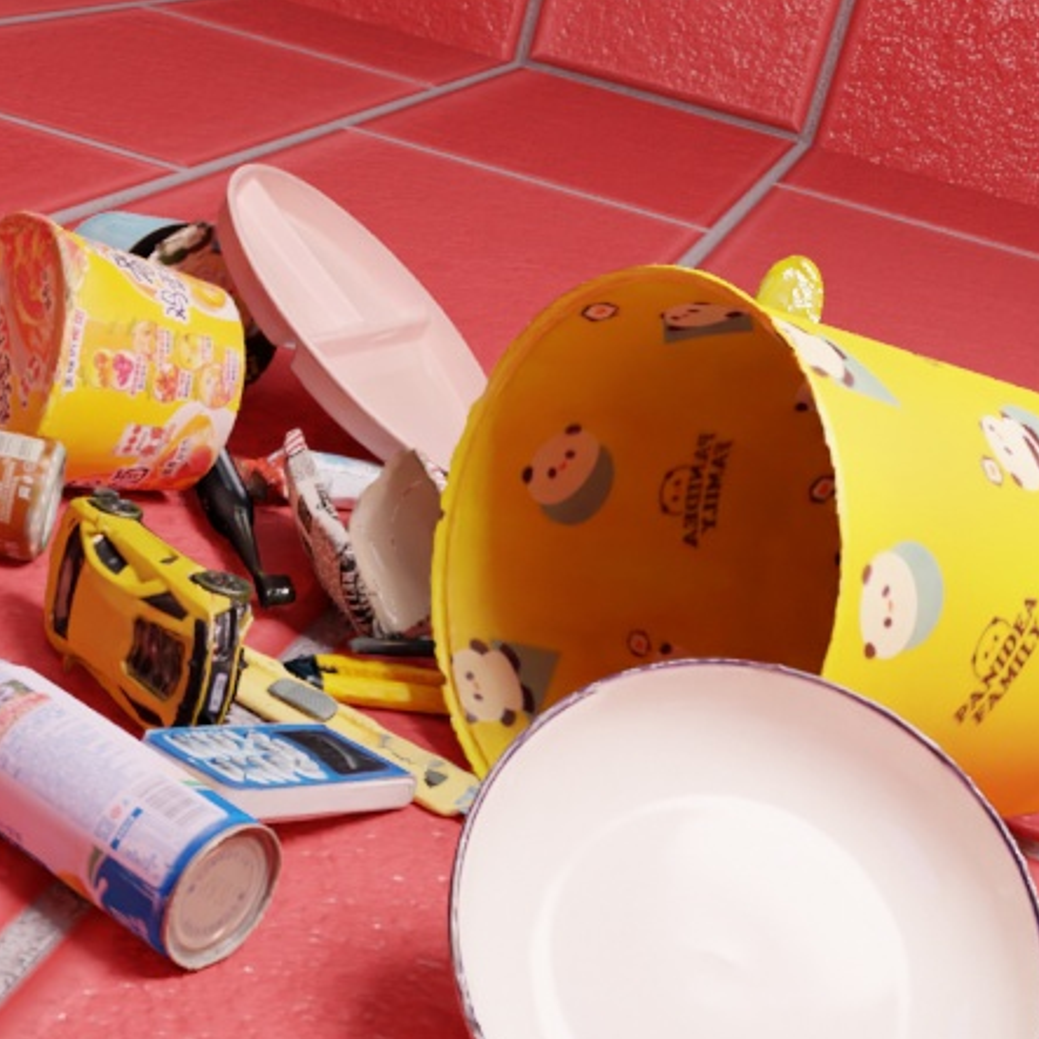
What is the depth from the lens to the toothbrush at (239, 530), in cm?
106.7
